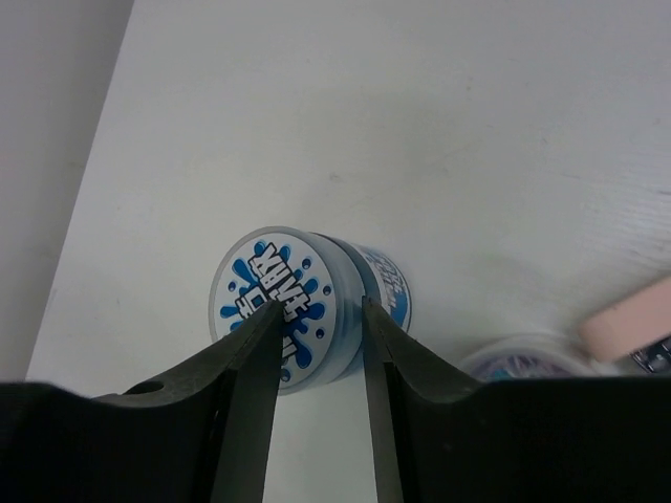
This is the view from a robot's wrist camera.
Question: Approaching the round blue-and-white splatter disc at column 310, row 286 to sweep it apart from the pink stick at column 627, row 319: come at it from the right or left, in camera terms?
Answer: right

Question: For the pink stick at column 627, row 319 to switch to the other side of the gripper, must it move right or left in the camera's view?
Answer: left

